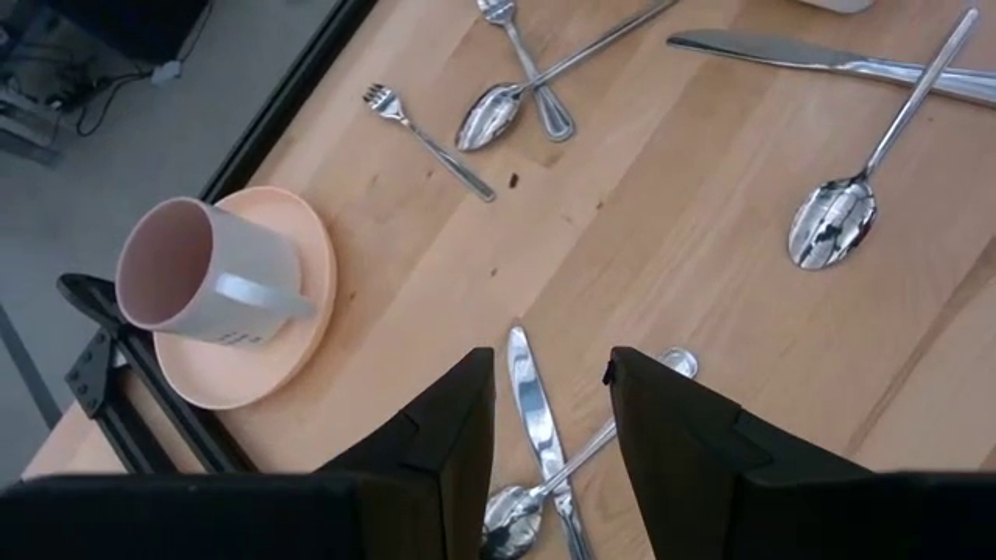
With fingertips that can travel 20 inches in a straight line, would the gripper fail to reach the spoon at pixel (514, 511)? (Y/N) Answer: N
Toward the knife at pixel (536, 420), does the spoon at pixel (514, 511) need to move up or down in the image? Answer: up
